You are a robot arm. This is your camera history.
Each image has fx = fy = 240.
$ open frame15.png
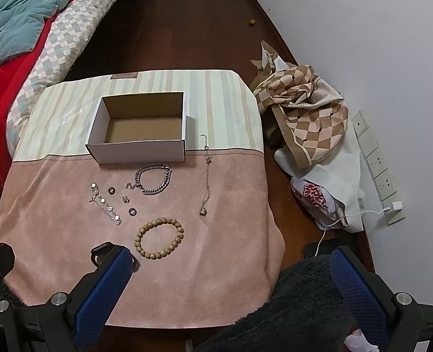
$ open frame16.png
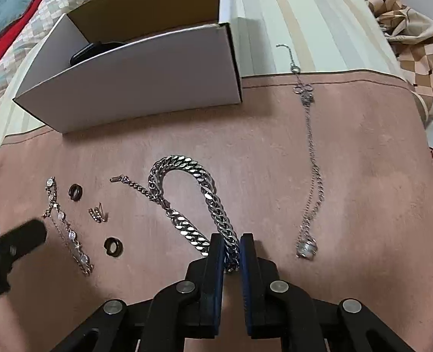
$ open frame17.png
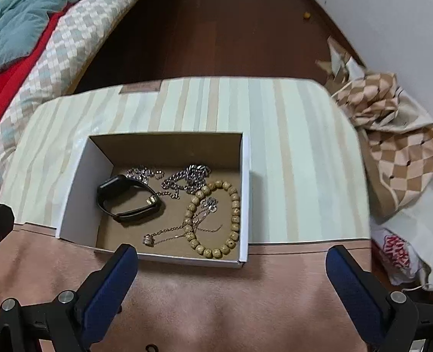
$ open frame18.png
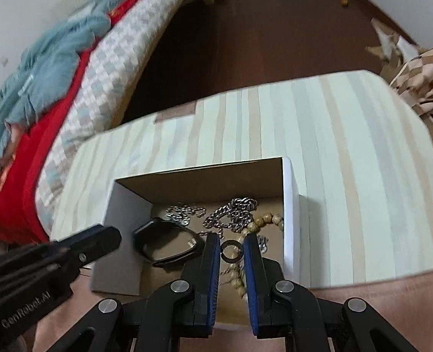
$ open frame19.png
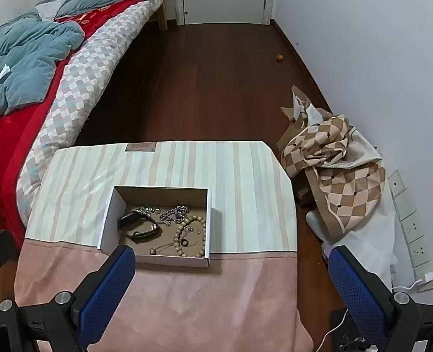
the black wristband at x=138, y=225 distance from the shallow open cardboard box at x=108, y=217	7.0 centimeters
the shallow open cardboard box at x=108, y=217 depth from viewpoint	37.3 centimeters
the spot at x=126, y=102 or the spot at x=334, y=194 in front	the spot at x=334, y=194
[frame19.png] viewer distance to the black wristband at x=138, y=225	42.8 centimeters
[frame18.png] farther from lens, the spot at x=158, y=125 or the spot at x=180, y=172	the spot at x=158, y=125
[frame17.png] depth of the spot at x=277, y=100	32.4 centimeters
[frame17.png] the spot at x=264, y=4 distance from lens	137.1 centimeters
